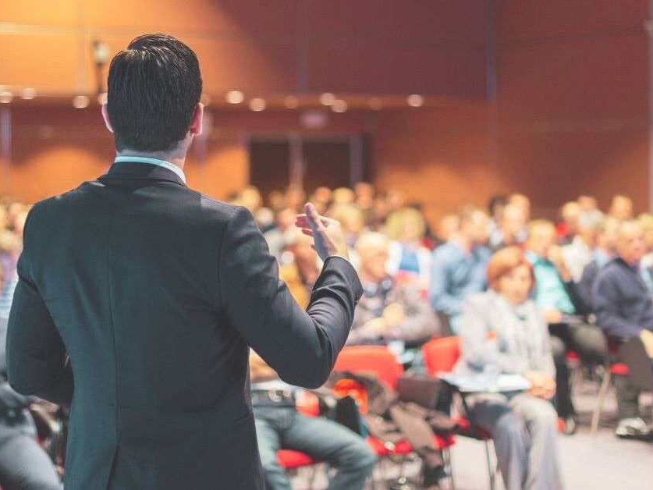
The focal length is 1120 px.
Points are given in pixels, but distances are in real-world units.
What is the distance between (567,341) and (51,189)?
28.8 ft

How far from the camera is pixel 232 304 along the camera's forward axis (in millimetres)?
1778

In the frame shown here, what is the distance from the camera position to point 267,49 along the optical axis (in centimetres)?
1336

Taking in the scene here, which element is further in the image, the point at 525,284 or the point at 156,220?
the point at 525,284

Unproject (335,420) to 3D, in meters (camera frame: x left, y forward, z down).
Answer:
(-0.05, 5.51, 0.86)

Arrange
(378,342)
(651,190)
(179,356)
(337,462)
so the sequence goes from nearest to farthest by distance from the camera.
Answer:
(179,356) < (337,462) < (378,342) < (651,190)

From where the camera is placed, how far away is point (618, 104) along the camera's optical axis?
13.7 m

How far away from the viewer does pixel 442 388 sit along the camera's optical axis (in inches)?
226

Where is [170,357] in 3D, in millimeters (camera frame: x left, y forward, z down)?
(249, 1781, 180)

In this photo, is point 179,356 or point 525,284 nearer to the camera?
point 179,356

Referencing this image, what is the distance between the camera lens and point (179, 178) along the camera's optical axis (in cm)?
186

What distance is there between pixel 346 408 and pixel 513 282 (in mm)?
1222

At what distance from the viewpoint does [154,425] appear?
1.79 metres

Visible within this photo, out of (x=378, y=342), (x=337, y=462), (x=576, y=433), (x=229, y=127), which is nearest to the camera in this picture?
(x=337, y=462)

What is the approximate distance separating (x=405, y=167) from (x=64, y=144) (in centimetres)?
526

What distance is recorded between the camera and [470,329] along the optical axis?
5.89 m

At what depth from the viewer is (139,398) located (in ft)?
5.89

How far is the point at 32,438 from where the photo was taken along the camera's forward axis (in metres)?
4.71

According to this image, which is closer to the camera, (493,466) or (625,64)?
(493,466)

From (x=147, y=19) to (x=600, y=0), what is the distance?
5494 millimetres

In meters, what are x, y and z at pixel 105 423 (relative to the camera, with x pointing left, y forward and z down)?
(0.36, 1.82, 0.29)

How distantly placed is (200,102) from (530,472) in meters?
4.21

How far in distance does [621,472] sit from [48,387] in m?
5.56
